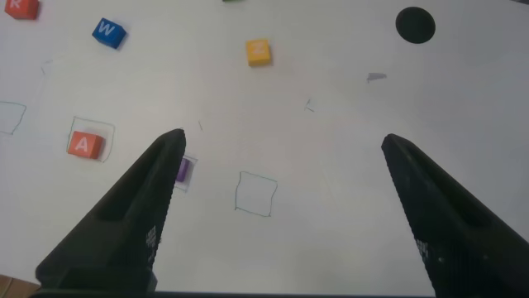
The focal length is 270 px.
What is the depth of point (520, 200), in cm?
35.5
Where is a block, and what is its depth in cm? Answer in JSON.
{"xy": [109, 33], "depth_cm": 35.6}
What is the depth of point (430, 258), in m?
0.086
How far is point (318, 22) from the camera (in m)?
0.385
